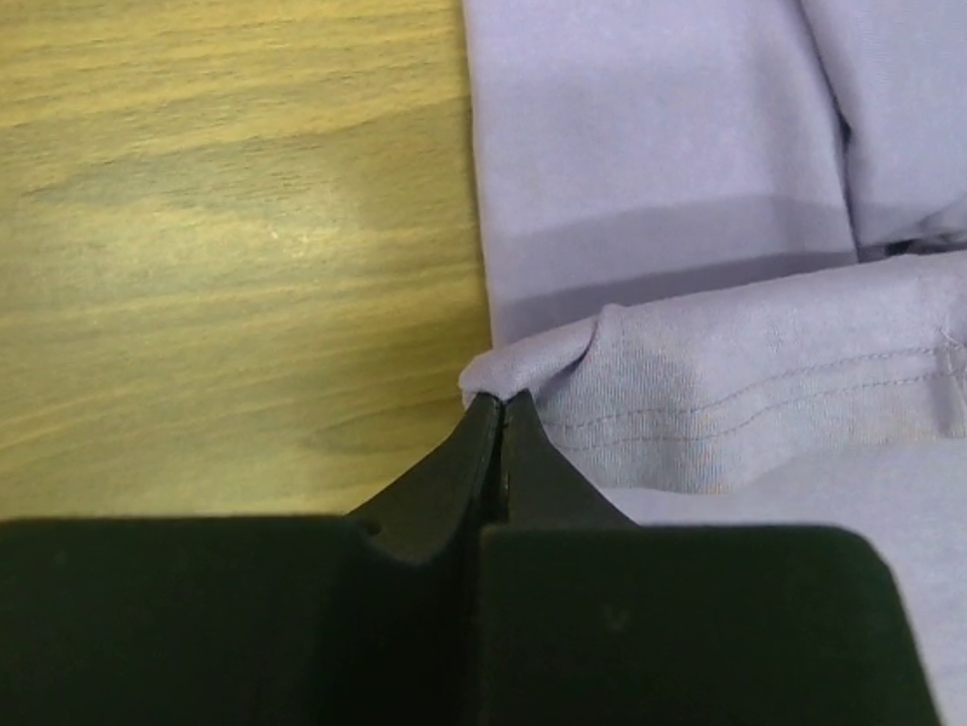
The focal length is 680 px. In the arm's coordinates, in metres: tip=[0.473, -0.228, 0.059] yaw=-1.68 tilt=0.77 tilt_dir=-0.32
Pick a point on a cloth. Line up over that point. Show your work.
Cloth: pixel (743, 91)
Where the gripper would land: (483, 367)
Offset right in the image ≈ 0.067 m
Offset up in the image ≈ 0.073 m
Image right, in the arm's axes = (cos(yaw), sin(yaw)) = (cos(-1.68), sin(-1.68)) = (-0.109, -0.994)
Image up, in the arm's axes = (-sin(yaw), cos(yaw)) = (0.994, -0.109)
Move = offset right × image right + offset up × image up = 0.067 × (-0.109, -0.994) + 0.073 × (0.994, -0.109) = (0.065, -0.075) m
Goal = tip + move = (0.473, -0.228) + (0.065, -0.075) = (0.538, -0.303) m
Length of the move = √(0.065² + (-0.075)²) = 0.099 m
Lined up to begin with (within 0.02 m)? 0.099 ≥ 0.02, so no
